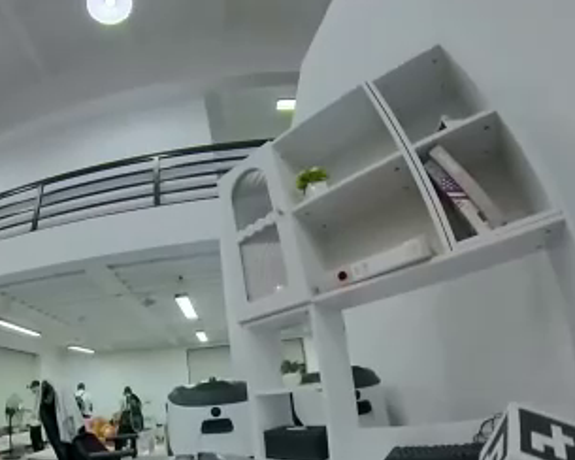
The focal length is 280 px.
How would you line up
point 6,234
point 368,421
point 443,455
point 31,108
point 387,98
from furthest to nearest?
point 31,108 > point 6,234 > point 368,421 > point 387,98 > point 443,455

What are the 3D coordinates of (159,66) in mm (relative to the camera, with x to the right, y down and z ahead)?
(-1619, -2430, 3770)

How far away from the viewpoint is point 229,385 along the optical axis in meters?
1.298

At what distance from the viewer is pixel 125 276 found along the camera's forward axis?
3.195 meters

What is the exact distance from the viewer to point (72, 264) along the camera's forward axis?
234.2 centimetres

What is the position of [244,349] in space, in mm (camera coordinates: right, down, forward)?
(-139, 417, 940)

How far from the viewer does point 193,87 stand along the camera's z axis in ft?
13.290

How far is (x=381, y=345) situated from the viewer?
1.772 m

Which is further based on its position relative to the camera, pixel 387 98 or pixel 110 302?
pixel 110 302

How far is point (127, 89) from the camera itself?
3.713 m

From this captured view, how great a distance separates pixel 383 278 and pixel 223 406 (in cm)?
101.8

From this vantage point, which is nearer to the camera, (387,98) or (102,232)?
(387,98)

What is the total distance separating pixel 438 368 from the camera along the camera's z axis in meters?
1.279

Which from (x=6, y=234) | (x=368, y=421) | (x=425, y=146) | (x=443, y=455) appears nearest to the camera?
(x=443, y=455)

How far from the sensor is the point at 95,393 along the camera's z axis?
3.292m

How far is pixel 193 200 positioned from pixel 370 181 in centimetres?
222.9

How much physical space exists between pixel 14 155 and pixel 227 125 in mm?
3238

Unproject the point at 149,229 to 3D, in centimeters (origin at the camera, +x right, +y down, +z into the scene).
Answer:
(-130.8, -6.2, 259.2)

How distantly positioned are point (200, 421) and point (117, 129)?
12.647 ft

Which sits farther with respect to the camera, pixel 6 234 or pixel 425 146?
pixel 6 234

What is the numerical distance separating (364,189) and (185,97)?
155.08 inches

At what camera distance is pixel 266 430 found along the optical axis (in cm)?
80.5

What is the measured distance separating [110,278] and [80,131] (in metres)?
2.230
